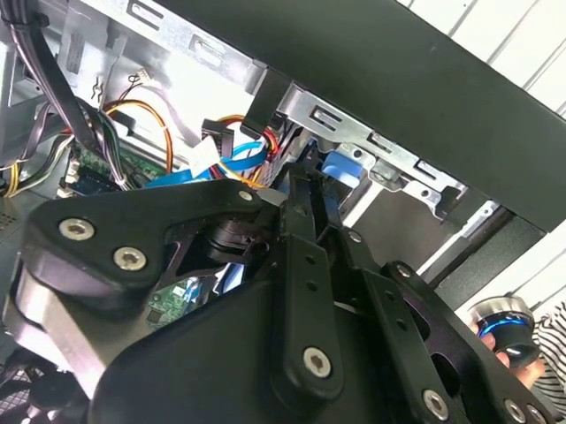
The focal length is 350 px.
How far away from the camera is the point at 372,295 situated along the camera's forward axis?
9.2cm

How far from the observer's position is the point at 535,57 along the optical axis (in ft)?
0.892

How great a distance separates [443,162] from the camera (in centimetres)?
12.9

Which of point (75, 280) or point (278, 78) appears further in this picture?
point (278, 78)

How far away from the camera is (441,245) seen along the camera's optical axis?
0.158m

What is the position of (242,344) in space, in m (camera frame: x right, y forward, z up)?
(-0.007, 0.067, -0.026)

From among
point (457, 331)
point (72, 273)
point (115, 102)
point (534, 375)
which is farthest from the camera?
point (534, 375)

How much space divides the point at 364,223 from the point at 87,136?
0.210 m

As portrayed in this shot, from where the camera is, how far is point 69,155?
307mm

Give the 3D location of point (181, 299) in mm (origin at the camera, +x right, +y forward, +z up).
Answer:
(-112, 396, -100)

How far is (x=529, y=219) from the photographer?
0.454 ft

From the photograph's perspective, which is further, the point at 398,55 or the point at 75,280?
the point at 398,55

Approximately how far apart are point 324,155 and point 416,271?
2.81 inches

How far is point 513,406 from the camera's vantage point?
3.10 inches

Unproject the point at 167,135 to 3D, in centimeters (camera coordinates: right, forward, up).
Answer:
(-9.3, 28.5, 6.1)

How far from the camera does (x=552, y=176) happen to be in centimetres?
12.9

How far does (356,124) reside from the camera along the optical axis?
0.128 metres

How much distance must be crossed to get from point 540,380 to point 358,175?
0.793m

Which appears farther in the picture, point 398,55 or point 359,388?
point 398,55

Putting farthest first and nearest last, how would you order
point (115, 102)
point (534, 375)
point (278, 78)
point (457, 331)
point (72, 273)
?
point (534, 375), point (115, 102), point (278, 78), point (457, 331), point (72, 273)

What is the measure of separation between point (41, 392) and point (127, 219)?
14.24 inches

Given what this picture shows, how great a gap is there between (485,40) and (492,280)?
8.05 inches
